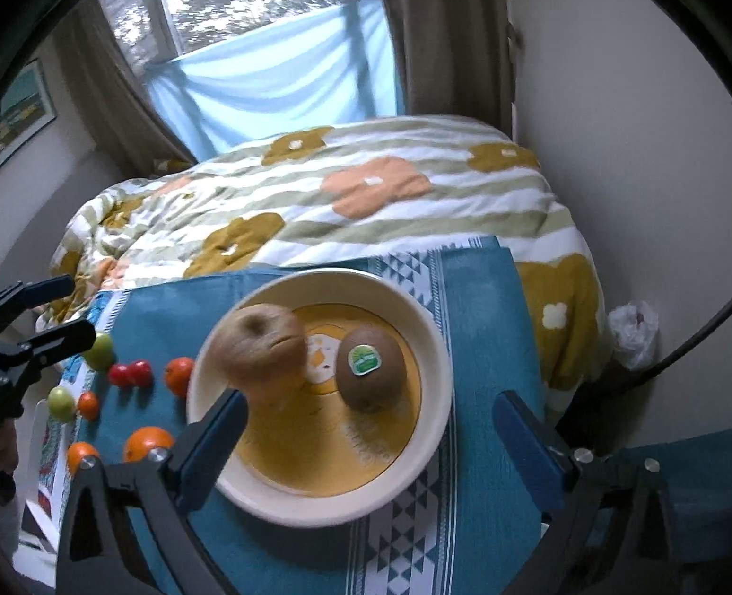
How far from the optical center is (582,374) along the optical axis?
406mm

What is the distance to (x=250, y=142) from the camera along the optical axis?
108.8cm

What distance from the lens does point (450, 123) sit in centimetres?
91.6

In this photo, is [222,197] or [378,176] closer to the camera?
[378,176]

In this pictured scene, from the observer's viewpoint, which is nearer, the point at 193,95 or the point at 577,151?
the point at 577,151

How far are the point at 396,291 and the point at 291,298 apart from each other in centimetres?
9.4

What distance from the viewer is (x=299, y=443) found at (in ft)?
0.618

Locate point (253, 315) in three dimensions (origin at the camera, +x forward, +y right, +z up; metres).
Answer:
(0.193, -0.079, -0.012)

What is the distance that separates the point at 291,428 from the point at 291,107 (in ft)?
4.919

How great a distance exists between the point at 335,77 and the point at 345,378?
1.452 meters

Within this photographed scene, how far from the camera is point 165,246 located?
0.780 m

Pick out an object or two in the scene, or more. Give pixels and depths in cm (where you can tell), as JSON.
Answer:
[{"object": "kiwi", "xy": [372, 371], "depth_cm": 17.7}, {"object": "cream bowl", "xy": [433, 365], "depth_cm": 18.8}, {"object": "white plastic bag", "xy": [634, 329]}, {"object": "brownish apple", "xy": [258, 346], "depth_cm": 17.3}]

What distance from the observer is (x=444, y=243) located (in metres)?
0.547

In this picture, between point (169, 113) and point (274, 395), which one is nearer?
point (274, 395)

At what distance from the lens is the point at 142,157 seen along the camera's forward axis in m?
1.196

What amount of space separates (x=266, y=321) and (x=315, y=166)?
0.787 metres

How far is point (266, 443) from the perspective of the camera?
0.625 ft

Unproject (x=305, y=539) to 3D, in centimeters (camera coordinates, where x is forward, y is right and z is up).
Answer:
(14.7, -4.3, -16.7)
